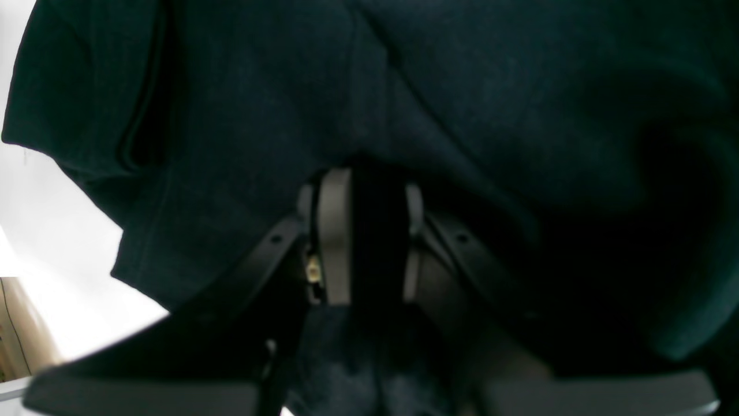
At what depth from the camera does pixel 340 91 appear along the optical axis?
109mm

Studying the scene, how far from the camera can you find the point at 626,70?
0.254 feet

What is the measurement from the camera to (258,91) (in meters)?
0.121

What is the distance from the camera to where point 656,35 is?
8.1 cm

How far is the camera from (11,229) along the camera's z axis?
250mm

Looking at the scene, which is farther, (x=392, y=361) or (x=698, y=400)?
(x=392, y=361)

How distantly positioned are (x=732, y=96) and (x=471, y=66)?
64 millimetres

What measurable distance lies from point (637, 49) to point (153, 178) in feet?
0.595

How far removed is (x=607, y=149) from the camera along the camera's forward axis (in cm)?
8.3

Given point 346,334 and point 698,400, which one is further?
point 346,334

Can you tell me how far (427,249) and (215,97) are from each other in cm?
10.5

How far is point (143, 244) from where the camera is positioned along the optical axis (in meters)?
0.147

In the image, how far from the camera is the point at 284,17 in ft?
0.372

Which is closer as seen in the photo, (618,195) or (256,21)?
(618,195)

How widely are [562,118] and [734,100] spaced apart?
0.040 metres

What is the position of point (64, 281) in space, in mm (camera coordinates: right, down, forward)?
(-221, 53, 226)

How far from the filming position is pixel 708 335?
0.245 ft

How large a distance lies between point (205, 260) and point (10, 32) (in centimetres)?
25.2

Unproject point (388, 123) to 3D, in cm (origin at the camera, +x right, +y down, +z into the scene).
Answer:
(0.6, -2.8, 10.3)

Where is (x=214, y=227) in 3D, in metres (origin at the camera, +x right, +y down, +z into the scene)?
(-0.068, 0.008, 0.138)

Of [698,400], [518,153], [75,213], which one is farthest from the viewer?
[75,213]

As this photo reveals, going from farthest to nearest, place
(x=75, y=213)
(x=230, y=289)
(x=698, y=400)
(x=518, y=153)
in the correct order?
1. (x=75, y=213)
2. (x=518, y=153)
3. (x=230, y=289)
4. (x=698, y=400)

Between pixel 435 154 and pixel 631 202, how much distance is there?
5.4cm
